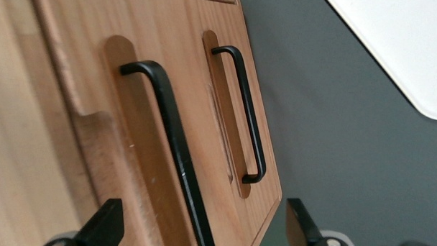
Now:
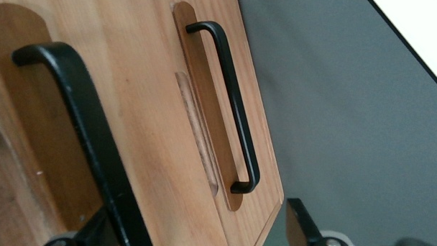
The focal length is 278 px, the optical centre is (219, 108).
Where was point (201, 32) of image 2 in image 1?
[222, 53]
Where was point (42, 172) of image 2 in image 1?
[133, 145]
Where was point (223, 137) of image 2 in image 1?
[236, 137]
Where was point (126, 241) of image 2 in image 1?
[190, 191]
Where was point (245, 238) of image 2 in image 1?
[252, 223]
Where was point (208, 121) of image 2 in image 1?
[226, 123]
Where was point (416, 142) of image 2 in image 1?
[390, 145]
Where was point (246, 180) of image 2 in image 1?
[255, 172]
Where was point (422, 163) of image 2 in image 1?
[395, 163]
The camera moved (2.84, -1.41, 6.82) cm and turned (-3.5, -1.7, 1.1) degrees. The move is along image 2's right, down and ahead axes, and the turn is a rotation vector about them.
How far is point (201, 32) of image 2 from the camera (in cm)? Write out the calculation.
Match in image 1: (222, 53)
Lens distortion: small
Corrected for the turn = (222, 53) rotated by (3.5, 1.7, -1.1) degrees = (229, 35)
Shift in x = 229 − 201 = 28 px
Pixels from centre = 229 − 219 = 10 px
Depth = (focal length × move right − pixels from centre × move ahead) ÷ shift = (278 × 2.84 − 10 × 6.82) ÷ 28 = (789.52 − 68.2) ÷ 28 = 721.32 ÷ 28 = 25.8 cm
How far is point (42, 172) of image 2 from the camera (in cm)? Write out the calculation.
Match in image 1: (133, 145)
Lens distortion: small
Corrected for the turn = (133, 145) rotated by (3.5, 1.7, -1.1) degrees = (143, 129)
Shift in x = 143 − 42 = 101 px
Pixels from centre = 143 − 219 = -76 px
Depth = (focal length × move right − pixels from centre × move ahead) ÷ shift = (278 × 2.84 − (-76) × 6.82) ÷ 101 = (789.52 − (-518.32)) ÷ 101 = 1307.84 ÷ 101 = 12.9 cm
